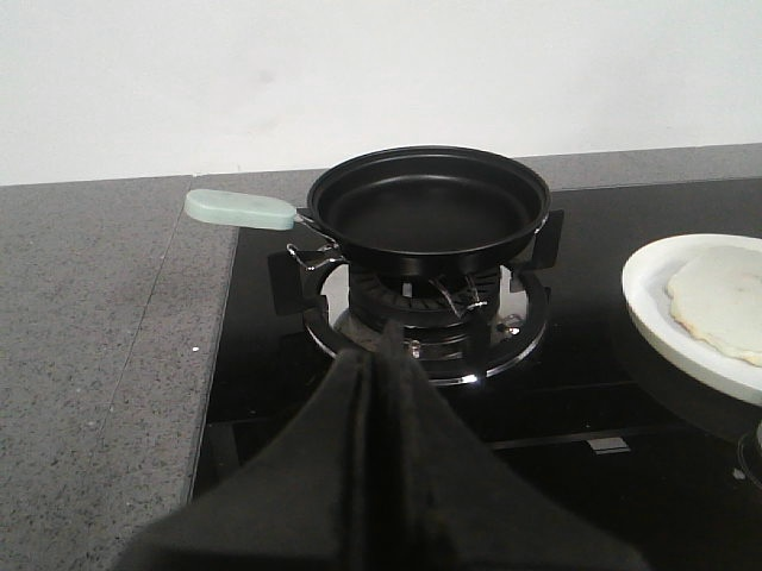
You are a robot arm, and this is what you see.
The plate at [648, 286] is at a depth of 43.6 centimeters.
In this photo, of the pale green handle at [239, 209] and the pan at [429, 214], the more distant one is the pan.
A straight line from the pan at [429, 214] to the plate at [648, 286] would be 17.1 centimeters long.
